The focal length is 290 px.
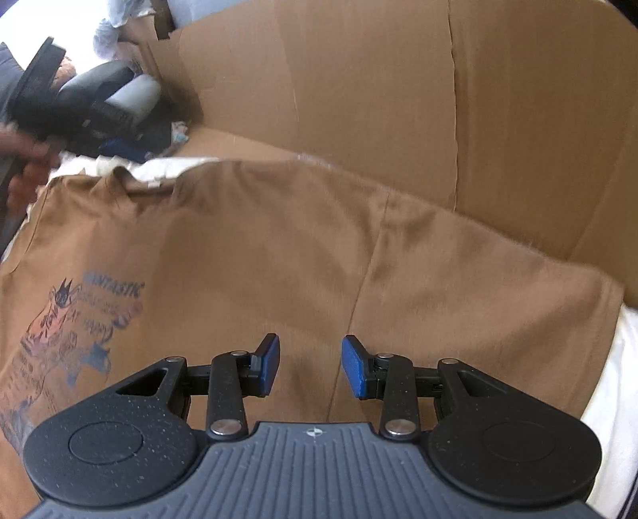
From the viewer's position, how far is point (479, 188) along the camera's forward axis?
214mm

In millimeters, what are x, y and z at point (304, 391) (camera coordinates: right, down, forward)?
(-6, 68, 161)

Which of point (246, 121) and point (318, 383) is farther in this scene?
point (246, 121)

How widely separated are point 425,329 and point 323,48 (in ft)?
0.884

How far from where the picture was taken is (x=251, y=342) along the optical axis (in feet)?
0.614

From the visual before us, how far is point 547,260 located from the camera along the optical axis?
0.165 meters

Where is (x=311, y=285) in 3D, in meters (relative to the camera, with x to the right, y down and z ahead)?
(-0.003, 0.009, 0.206)

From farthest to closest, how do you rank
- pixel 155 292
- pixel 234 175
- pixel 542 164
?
pixel 234 175, pixel 155 292, pixel 542 164

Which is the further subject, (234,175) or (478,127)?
(234,175)

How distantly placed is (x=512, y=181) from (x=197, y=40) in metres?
0.493

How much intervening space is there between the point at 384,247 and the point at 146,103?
0.546 metres

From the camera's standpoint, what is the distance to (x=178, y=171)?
1.137 ft

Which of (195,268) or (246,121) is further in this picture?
(246,121)

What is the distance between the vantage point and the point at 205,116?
0.512 m

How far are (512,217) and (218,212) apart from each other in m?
0.267

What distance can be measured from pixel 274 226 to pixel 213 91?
362 millimetres

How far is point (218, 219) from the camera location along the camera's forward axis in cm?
26.9

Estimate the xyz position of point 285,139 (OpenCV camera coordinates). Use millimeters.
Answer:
(-41, -183, 379)

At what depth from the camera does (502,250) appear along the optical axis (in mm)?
183

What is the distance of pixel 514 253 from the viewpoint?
178mm

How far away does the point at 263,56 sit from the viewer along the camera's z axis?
0.295m

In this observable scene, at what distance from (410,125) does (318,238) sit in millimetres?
129

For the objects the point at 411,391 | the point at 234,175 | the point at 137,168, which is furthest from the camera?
the point at 137,168
